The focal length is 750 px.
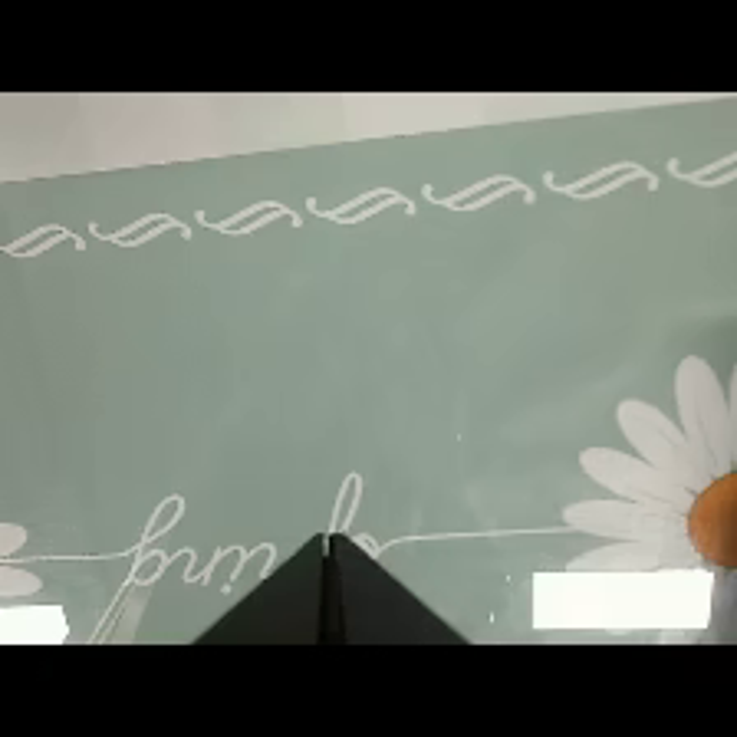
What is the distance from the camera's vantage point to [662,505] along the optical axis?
0.277m

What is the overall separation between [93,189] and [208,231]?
0.041 meters

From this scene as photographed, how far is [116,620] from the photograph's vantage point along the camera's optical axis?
31.2 cm

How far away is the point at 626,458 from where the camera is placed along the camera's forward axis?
0.273m

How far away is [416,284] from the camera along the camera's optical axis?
0.841 ft

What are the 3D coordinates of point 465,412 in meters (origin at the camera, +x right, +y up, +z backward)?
(0.052, -0.001, -0.270)

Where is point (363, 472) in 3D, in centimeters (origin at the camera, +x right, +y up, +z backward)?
(1.6, -2.3, -28.1)

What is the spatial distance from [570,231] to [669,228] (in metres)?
0.031

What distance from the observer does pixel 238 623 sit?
0.451ft

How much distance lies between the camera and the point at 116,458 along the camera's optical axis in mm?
287

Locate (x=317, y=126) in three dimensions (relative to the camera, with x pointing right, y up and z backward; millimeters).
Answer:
(-1, 91, -242)

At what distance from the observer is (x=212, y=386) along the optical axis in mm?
274

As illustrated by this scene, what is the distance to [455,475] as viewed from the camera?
0.913 feet

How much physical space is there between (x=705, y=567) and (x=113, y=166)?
257 millimetres

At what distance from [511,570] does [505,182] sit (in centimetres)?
14.4

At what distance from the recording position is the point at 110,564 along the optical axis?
303 mm

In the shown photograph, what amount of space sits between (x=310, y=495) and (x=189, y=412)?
0.181 ft

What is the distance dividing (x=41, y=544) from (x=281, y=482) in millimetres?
102
